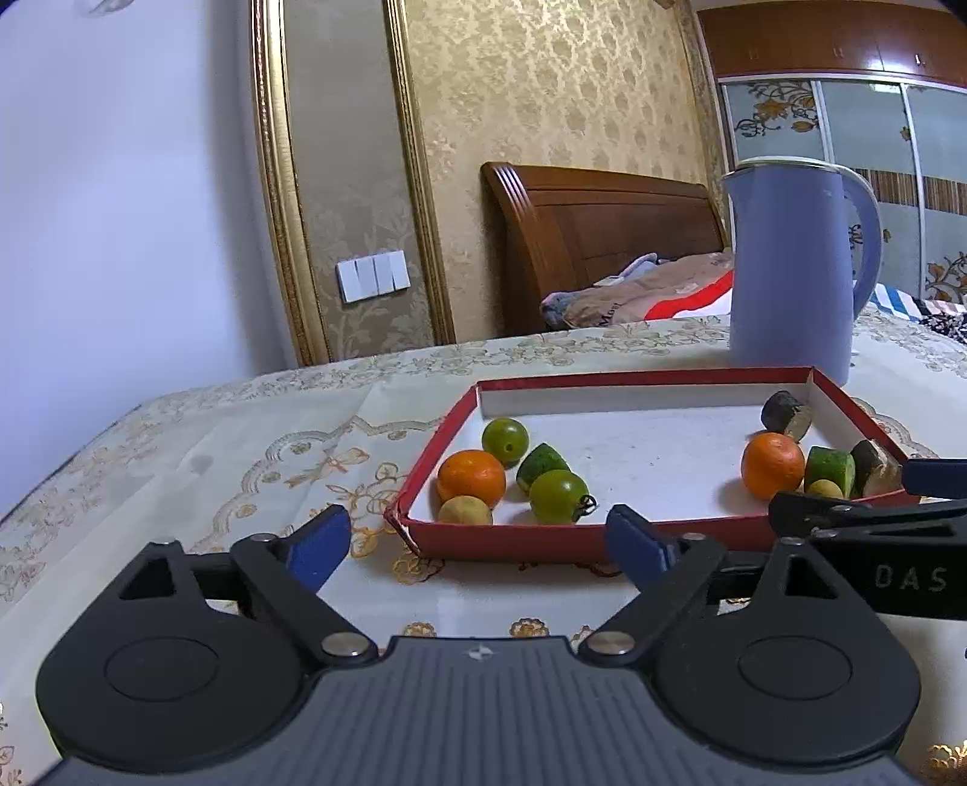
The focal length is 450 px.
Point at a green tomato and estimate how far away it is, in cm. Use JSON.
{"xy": [559, 496], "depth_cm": 24.6}
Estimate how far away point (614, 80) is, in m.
1.54
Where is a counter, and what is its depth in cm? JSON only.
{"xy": [242, 436], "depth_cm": 45.0}
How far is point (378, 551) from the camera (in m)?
0.26
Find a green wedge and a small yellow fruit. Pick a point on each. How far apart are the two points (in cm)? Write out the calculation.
Green wedge: at (543, 460), depth ≈ 27.8 cm
Small yellow fruit: at (464, 511), depth ≈ 24.3 cm
Difference across the image ≈ 5.3 cm
Depth difference = 27.8 − 24.3 = 3.5 cm
Total distance = √(difference across the image² + depth difference²) = √(5.3² + 3.5²) = 6.4 cm
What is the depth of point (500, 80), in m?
1.15
